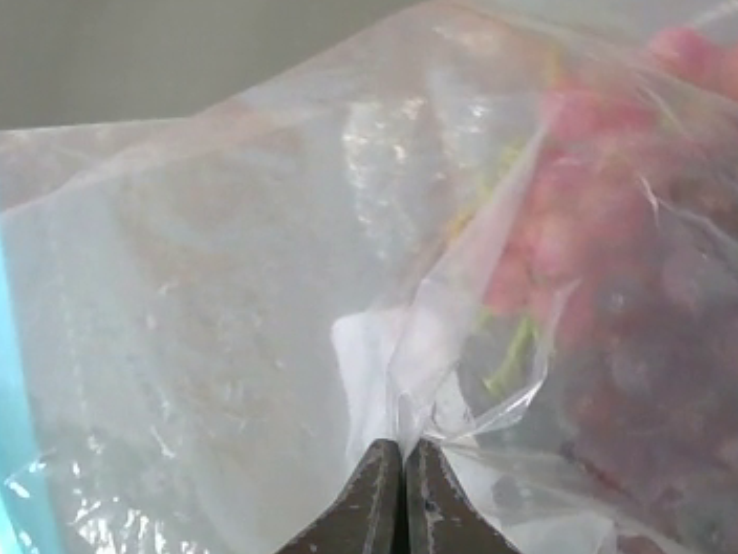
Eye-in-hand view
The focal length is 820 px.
As the crow flies, the surface at (734,219) to the surface at (671,240) is 2.0 centimetres.
The surface at (562,257) has a depth from the camera of 25.0 centimetres.
Between the surface at (497,250) and the surface at (78,32), the greater distance from the camera belongs to the surface at (78,32).
The distance of the surface at (361,11) from the surface at (497,250) is about 15.7 centimetres.
The camera's distance to the surface at (697,32) comes out to 27.7 centimetres.
Looking through the camera, the surface at (361,11) is about 37.0 centimetres away.
